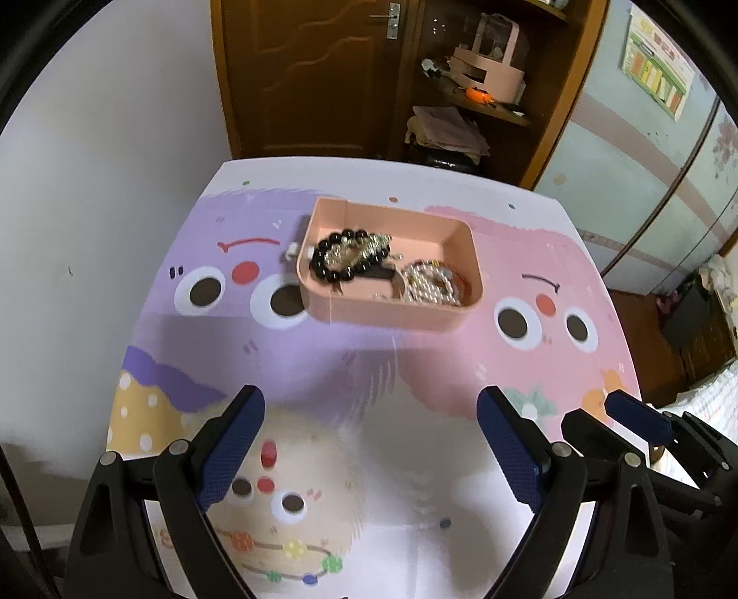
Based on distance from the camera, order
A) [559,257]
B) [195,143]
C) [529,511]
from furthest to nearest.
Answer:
[195,143] → [559,257] → [529,511]

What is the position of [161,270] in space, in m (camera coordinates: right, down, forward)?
(-0.261, -0.054, 0.289)

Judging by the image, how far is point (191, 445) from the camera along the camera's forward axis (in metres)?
0.069

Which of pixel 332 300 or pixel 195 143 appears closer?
pixel 332 300

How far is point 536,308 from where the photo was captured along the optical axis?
1.014 ft

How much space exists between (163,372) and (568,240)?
0.613 meters

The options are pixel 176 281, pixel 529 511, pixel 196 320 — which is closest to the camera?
pixel 529 511

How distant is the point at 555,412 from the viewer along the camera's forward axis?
0.794 ft

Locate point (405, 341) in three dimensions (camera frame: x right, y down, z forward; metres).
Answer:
(0.037, 0.028, 0.272)

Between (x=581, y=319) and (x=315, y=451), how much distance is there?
367 millimetres

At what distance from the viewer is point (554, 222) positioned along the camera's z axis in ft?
1.373

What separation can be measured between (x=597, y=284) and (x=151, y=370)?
0.622 metres

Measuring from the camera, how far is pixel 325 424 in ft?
0.737

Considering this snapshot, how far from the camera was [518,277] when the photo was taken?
0.332 meters

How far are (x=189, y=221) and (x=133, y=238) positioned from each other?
23.69 inches

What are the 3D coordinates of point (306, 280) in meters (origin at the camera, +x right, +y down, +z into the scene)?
(-0.063, -0.034, 0.288)

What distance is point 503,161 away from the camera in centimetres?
84.6

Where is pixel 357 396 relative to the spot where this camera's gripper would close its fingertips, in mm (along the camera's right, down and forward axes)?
(-8, 37, 110)

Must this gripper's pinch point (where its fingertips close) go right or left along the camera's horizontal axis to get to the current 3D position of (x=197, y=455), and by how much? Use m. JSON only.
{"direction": "left", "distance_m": 0.050}

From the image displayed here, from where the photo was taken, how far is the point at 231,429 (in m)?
0.083

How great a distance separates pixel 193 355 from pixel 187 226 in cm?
20.1

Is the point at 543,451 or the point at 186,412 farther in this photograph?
the point at 186,412

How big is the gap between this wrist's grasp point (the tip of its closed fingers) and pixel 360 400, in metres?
0.116

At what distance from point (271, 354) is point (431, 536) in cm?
21.8

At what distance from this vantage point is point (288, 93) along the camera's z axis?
1.016 m

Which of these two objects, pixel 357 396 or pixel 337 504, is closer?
pixel 337 504

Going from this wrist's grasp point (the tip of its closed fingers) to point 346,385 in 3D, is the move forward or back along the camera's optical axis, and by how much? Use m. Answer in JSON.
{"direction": "forward", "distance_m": 0.114}
